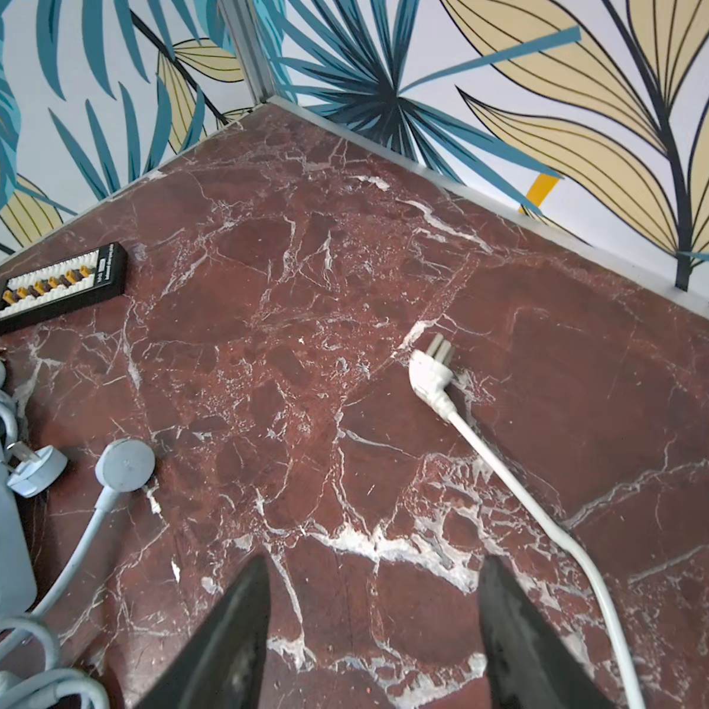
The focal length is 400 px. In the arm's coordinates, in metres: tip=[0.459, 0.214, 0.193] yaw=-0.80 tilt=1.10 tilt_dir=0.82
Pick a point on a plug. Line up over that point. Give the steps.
Plug: pixel (429, 375)
Going straight down, the gripper lands at: (400, 629)
Offset right in the picture ≈ 0.029 m
Offset up in the picture ≈ 0.153 m
Picture right, in the arm's axes = (cos(yaw), sin(yaw)) = (cos(-0.80), sin(-0.80)) = (0.697, -0.717)
Picture up, in the arm's axes = (-sin(yaw), cos(yaw)) = (0.717, 0.697)
Move = offset right × picture right + offset up × picture up = 0.029 × (0.697, -0.717) + 0.153 × (0.717, 0.697) = (0.130, 0.086) m
New position = tip + move = (0.459, 0.214) + (0.130, 0.086) = (0.589, 0.300) m
Length of the move = √(0.130² + 0.086²) = 0.156 m
Already lined up (within 0.02 m)? 0.156 ≥ 0.02, so no
